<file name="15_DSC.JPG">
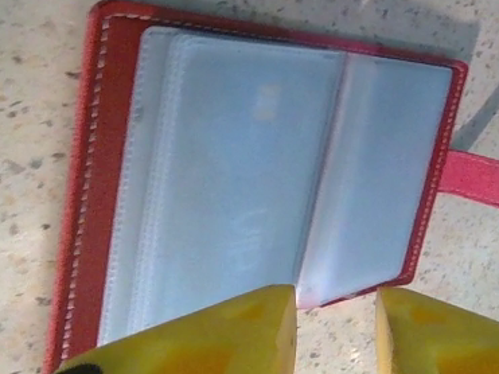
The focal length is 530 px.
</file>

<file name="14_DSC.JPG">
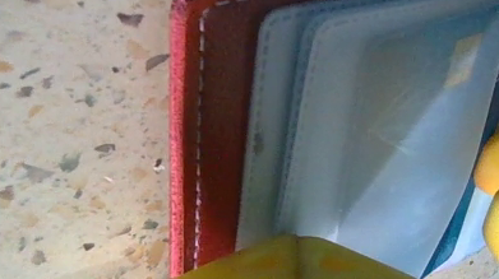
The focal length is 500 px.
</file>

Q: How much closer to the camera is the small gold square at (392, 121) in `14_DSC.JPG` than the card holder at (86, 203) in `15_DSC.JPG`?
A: 0.030 m
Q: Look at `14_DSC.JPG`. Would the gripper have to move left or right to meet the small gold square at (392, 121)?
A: Right
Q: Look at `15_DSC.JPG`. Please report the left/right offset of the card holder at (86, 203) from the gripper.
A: Left 0.059 m
